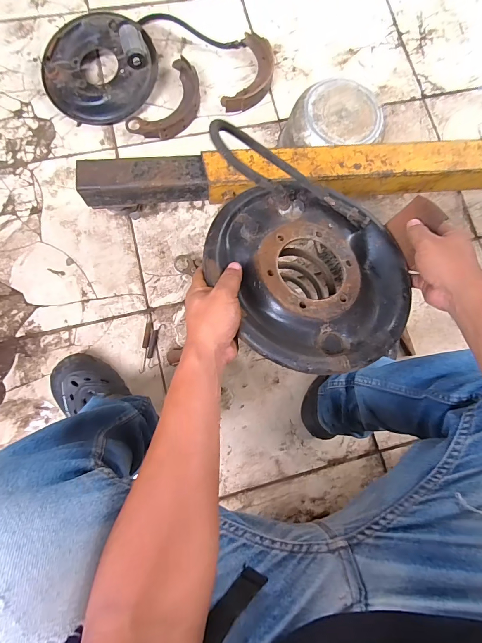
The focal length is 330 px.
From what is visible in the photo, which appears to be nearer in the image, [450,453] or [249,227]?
[450,453]

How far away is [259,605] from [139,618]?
5.25 inches

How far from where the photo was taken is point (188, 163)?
23.67 inches

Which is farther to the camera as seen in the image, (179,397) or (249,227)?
(249,227)

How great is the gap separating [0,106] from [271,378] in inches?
34.65

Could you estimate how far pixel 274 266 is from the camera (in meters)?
0.414

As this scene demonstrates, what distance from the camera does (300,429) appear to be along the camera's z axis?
693 millimetres

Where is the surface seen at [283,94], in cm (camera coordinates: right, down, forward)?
(10.7, -57.3, 81.9)

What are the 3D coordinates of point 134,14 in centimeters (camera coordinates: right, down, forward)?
(-26.5, -76.8, 80.7)

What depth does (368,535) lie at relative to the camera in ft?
1.087

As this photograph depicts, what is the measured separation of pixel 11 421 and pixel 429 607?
717 millimetres

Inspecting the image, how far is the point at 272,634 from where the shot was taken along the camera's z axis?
0.284m

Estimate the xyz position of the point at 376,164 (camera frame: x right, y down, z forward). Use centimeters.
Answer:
(25.8, -29.9, 62.3)

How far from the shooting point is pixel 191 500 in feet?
0.848

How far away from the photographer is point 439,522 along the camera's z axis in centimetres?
31.6

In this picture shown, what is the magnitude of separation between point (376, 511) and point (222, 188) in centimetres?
54.6

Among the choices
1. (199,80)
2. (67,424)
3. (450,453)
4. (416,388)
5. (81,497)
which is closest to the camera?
(81,497)

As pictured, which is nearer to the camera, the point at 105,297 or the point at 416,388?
the point at 416,388

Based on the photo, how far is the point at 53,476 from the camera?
279 millimetres

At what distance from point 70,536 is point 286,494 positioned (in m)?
0.529

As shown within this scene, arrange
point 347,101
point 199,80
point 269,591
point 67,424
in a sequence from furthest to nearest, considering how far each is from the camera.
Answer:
point 199,80, point 347,101, point 67,424, point 269,591

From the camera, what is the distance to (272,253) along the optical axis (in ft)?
1.382

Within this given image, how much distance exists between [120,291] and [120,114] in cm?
41.7
